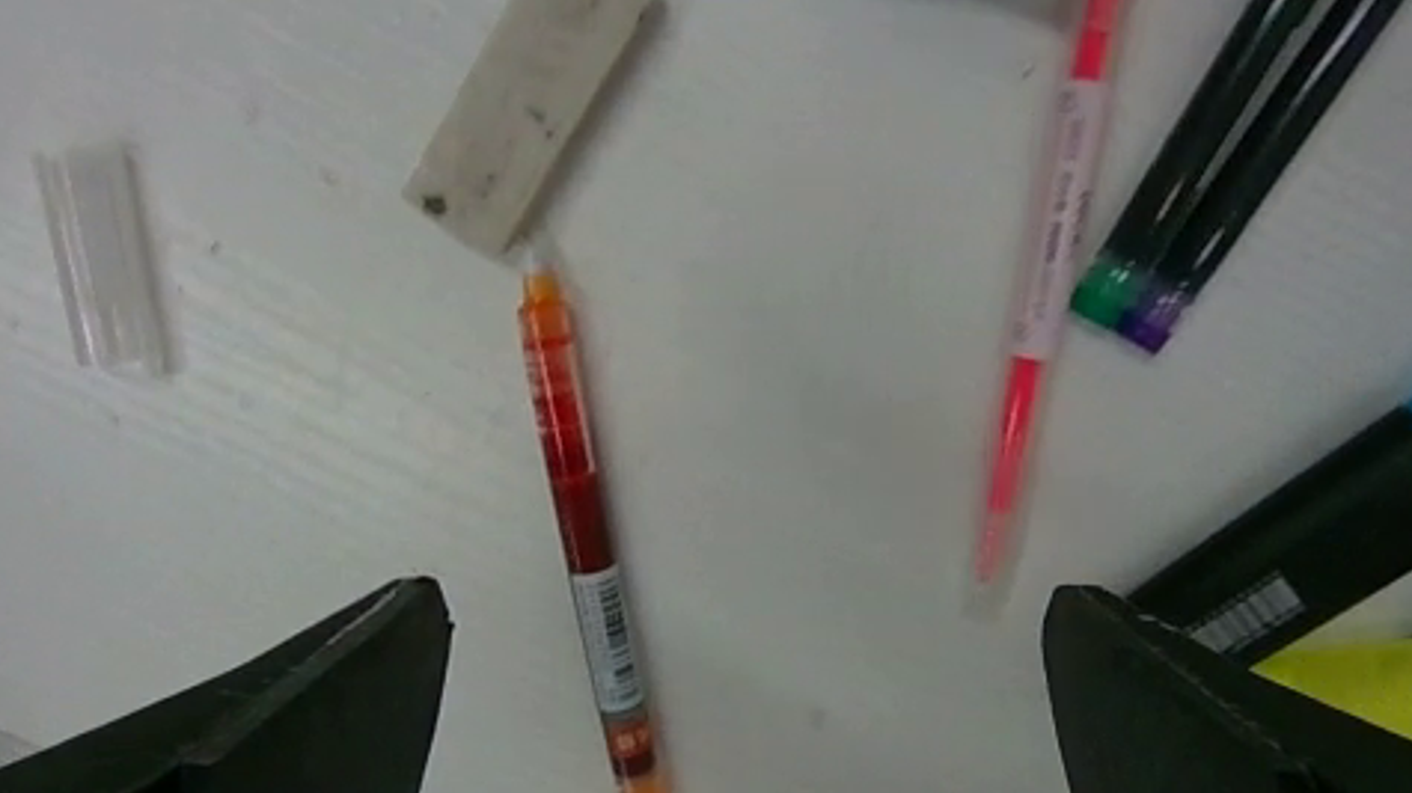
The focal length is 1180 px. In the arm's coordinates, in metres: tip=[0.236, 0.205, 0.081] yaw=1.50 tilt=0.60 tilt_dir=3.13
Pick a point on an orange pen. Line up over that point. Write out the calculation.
Orange pen: pixel (548, 328)
Spot straight below the gripper: (762, 448)
Gap right in the image ≈ -0.039 m
Gap up in the image ≈ 0.024 m
Image right, in the arm's axes = (cos(yaw), sin(yaw)) = (cos(1.50), sin(1.50)) = (0.071, 0.997)
Image up, in the arm's axes = (-sin(yaw), cos(yaw)) = (-0.997, 0.071)
Move = gap right * image right + gap up * image up = -0.039 * (0.071, 0.997) + 0.024 * (-0.997, 0.071) = (-0.027, -0.037) m
Target = tip + move = (0.236, 0.205) + (-0.027, -0.037) = (0.209, 0.168) m
Length of the move = sqrt((-0.027)^2 + (-0.037)^2) = 0.046 m
Lined up already (within 0.02 m)? 0.046 >= 0.02, so no
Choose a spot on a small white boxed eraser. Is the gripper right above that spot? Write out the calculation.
Small white boxed eraser: pixel (566, 31)
Spot straight below the gripper: (762, 448)
Gap right in the image ≈ -0.031 m
Gap up in the image ≈ 0.076 m
Image right, in the arm's axes = (cos(yaw), sin(yaw)) = (cos(1.50), sin(1.50)) = (0.071, 0.997)
Image up, in the arm's axes = (-sin(yaw), cos(yaw)) = (-0.997, 0.071)
Move = gap right * image right + gap up * image up = -0.031 * (0.071, 0.997) + 0.076 * (-0.997, 0.071) = (-0.078, -0.026) m
Target = tip + move = (0.236, 0.205) + (-0.078, -0.026) = (0.158, 0.179) m
Length of the move = sqrt((-0.078)^2 + (-0.026)^2) = 0.082 m
Lined up (within 0.02 m)? 0.082 >= 0.02, so no
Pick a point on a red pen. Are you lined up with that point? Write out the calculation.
Red pen: pixel (1068, 173)
Spot straight below the gripper: (762, 448)
Gap right in the image ≈ 0.055 m
Gap up in the image ≈ 0.051 m
Image right, in the arm's axes = (cos(yaw), sin(yaw)) = (cos(1.50), sin(1.50)) = (0.071, 0.997)
Image up, in the arm's axes = (-sin(yaw), cos(yaw)) = (-0.997, 0.071)
Move = gap right * image right + gap up * image up = 0.055 * (0.071, 0.997) + 0.051 * (-0.997, 0.071) = (-0.047, 0.058) m
Target = tip + move = (0.236, 0.205) + (-0.047, 0.058) = (0.189, 0.263) m
Length of the move = sqrt((-0.047)^2 + 0.058^2) = 0.075 m
Lined up (within 0.02 m)? 0.075 >= 0.02, so no
